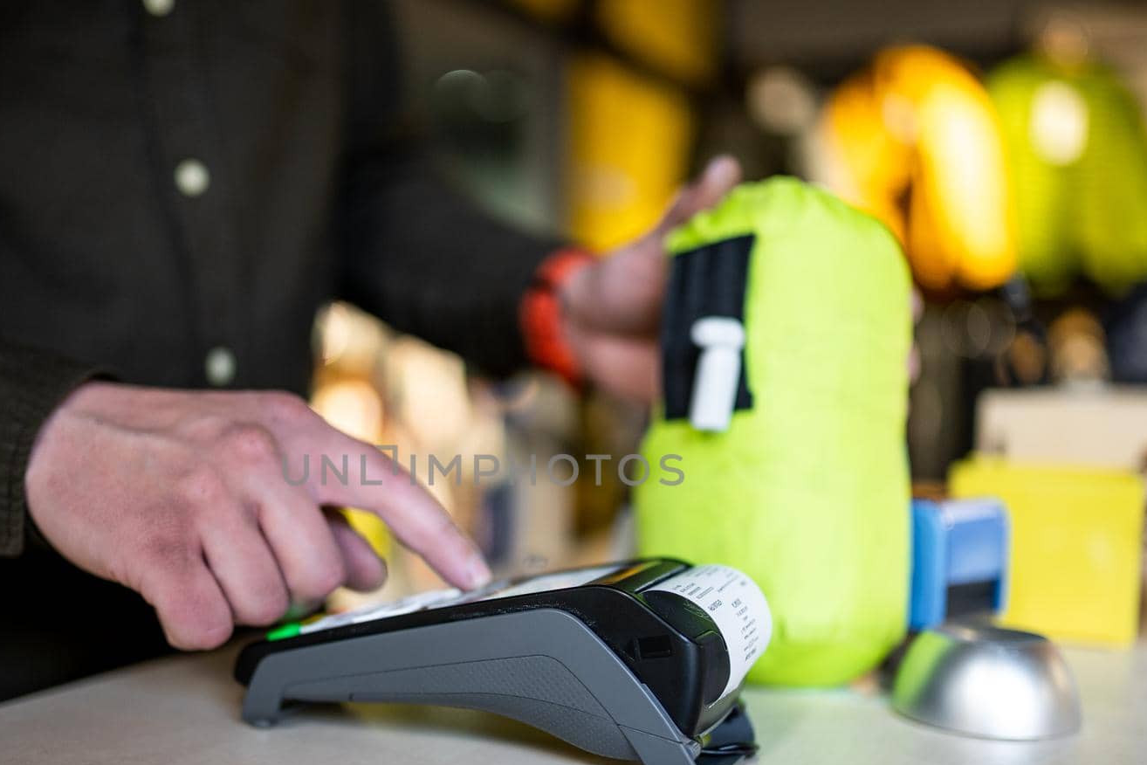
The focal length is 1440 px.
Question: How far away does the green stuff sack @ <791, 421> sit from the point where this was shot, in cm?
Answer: Looks like 58.0 cm.

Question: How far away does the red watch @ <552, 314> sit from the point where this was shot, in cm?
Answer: Looks like 81.2 cm.

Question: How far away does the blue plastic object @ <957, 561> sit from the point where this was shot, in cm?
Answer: Looks like 63.8 cm.

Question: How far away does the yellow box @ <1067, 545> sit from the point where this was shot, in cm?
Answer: Looks like 69.2 cm.

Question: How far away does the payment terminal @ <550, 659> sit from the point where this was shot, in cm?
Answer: Looks like 49.5 cm.

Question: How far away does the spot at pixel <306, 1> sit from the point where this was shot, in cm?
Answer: Looks like 80.0 cm.

